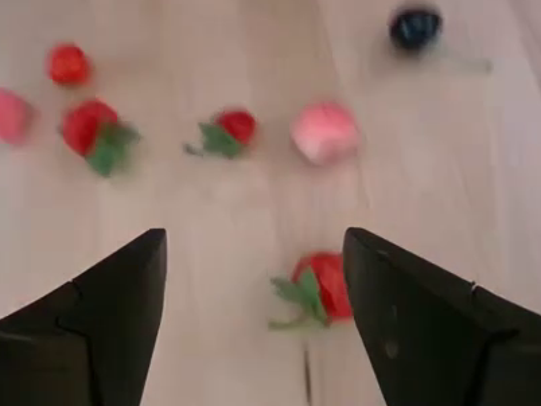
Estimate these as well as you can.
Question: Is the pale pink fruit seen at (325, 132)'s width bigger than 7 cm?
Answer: nope

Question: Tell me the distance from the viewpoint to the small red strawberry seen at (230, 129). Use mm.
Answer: I'd estimate 219 mm.

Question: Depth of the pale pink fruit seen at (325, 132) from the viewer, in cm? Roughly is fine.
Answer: Roughly 20 cm from the viewpoint.

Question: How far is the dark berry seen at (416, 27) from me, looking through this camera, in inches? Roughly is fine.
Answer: I'd estimate 9 in.

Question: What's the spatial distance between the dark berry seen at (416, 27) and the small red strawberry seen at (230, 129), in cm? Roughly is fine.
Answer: Somewhere around 11 cm.

